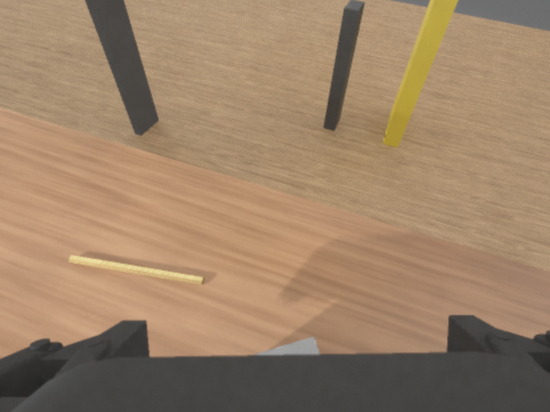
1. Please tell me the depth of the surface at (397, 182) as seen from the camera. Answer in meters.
1.57
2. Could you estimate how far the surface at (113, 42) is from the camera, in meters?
1.42
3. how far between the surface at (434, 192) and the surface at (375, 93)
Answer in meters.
0.97
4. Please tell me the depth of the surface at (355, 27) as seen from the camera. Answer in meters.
1.44
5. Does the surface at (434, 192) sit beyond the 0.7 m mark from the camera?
Yes.
